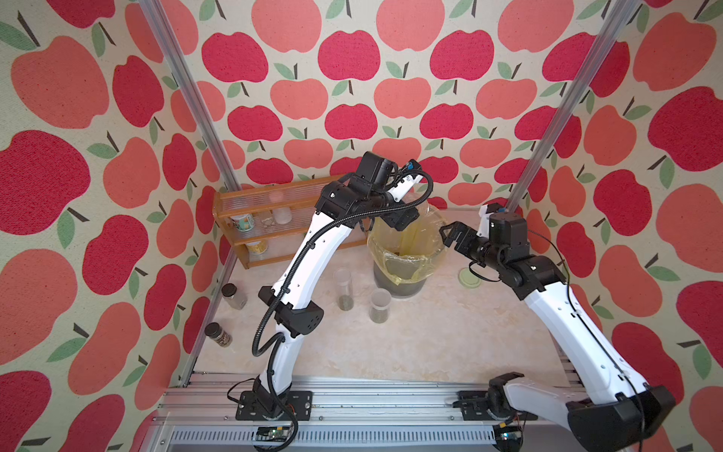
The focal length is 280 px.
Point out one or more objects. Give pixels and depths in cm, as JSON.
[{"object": "yellow can on shelf", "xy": [257, 250], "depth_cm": 104.4}, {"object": "white printed cup on shelf", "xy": [243, 223], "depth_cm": 93.0}, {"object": "white bottle on shelf", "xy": [282, 214], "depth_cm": 96.7}, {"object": "short clear jar with beans", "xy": [380, 306], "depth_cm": 82.7}]
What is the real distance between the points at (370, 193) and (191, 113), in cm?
75.3
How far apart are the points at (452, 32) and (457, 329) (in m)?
0.891
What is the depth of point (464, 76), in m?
0.862
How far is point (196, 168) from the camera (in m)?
0.917
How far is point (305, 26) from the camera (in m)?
0.768
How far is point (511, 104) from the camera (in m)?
0.920
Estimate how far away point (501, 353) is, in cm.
84.3
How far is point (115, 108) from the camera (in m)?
0.608
